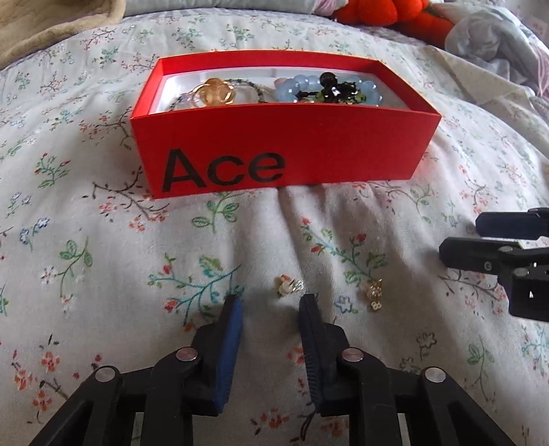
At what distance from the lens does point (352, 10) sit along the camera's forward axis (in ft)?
2.01

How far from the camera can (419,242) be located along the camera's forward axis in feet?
0.47

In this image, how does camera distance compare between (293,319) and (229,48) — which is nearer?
(293,319)

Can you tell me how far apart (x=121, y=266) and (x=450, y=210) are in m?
0.21

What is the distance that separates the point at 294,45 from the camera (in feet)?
1.23

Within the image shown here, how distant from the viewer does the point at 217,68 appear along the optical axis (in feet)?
0.59

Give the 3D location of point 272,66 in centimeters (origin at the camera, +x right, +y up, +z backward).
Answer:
(-0.2, 12.1, -18.6)

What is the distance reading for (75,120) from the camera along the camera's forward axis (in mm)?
192

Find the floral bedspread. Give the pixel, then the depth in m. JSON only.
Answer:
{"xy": [89, 239], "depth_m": 0.122}

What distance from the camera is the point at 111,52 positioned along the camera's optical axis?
11.92 inches

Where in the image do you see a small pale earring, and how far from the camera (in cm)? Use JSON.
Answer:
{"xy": [288, 286], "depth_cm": 12.6}

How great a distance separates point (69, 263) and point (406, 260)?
17.9 cm

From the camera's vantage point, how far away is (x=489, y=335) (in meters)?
0.10

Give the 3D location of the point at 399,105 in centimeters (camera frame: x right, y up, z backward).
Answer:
(9.0, 8.5, -17.0)

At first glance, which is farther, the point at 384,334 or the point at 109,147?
the point at 109,147

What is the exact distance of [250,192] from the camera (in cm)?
16.3

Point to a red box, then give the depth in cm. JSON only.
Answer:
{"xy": [284, 143], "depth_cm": 14.1}

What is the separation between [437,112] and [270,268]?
0.14 metres

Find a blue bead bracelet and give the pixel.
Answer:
(369, 88)

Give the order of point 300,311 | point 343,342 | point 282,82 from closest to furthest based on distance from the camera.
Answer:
point 343,342, point 300,311, point 282,82
